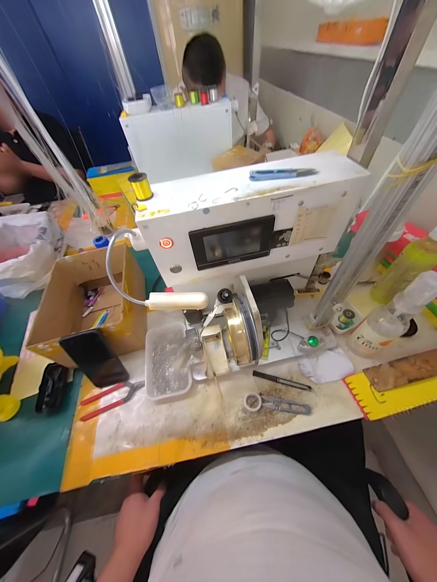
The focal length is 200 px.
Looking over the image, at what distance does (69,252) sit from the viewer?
813 millimetres

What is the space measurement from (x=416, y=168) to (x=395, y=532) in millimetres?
571

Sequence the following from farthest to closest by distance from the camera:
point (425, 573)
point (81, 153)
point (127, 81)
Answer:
point (81, 153)
point (127, 81)
point (425, 573)

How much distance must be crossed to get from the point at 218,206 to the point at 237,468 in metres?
0.455

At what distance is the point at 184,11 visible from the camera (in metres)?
1.025

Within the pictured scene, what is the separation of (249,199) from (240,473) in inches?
18.12

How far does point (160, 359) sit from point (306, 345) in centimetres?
34.0

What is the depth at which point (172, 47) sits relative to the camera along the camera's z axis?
4.166 ft

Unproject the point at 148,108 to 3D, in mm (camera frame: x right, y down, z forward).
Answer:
(-212, -555, 615)

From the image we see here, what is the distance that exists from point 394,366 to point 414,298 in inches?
6.73

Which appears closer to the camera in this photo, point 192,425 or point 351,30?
point 192,425

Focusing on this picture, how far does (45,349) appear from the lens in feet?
1.324

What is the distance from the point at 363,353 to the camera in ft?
1.459

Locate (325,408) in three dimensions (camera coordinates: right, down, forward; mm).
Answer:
(214, 235, 404)

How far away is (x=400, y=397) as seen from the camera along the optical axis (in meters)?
0.378

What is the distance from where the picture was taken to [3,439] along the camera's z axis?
42.0cm

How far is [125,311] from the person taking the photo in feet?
1.424

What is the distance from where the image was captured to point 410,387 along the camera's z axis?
0.382 m

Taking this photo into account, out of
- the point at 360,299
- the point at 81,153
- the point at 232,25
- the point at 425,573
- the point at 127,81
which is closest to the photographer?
the point at 425,573

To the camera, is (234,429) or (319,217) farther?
(234,429)

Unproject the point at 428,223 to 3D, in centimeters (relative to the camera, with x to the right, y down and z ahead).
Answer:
(49.7, -16.0, 47.9)

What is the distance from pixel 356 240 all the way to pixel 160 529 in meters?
0.621

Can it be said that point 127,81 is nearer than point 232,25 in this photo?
Yes
